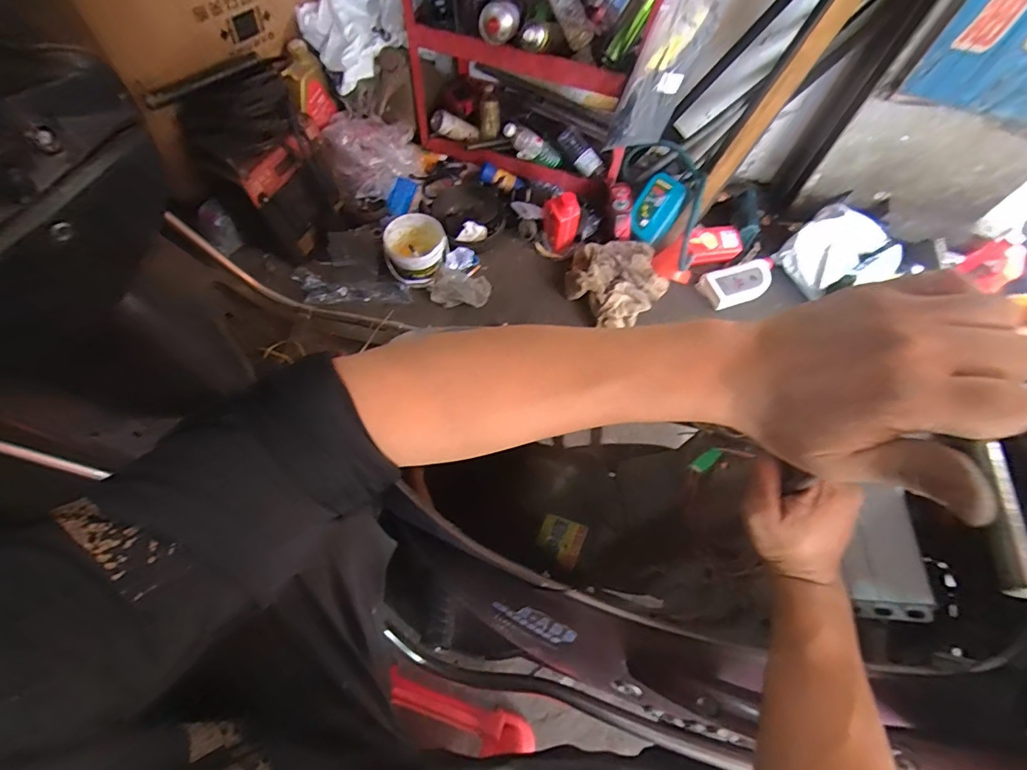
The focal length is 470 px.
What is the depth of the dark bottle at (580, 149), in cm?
145.6
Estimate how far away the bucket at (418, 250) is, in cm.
134.0
